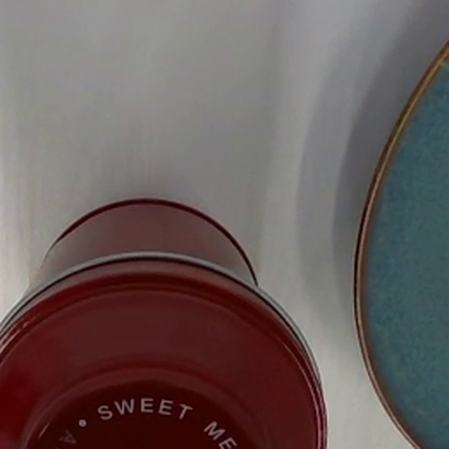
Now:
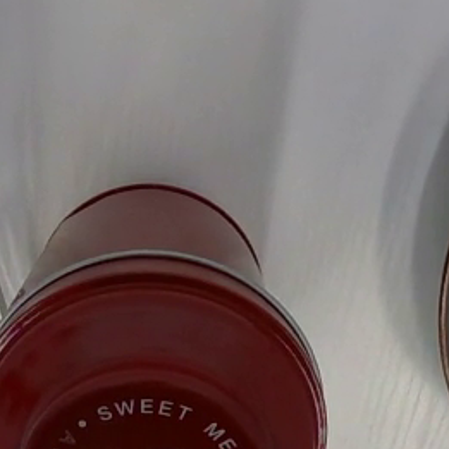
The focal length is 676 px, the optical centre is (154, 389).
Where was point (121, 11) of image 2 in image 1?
[17, 37]
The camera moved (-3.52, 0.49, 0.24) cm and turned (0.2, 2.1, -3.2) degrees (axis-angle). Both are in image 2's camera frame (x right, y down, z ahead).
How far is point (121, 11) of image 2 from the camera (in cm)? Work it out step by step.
In image 1: (17, 37)
Lens distortion: small
Without the rotation = (17, 37) rotated by (-0.2, -2.1, 3.2) degrees = (11, 30)
Disparity in x = 11 − 121 = -110 px
Pixels from centre = 11 − 154 = -143 px
Depth = (focal length × move right − pixels from centre × move ahead) / disparity = (676 × (-3.52) − (-143) × 0.24) / (-110) = (-2379.52 − (-34.32)) / (-110) = -2345.2 / (-110) = 21.3 cm
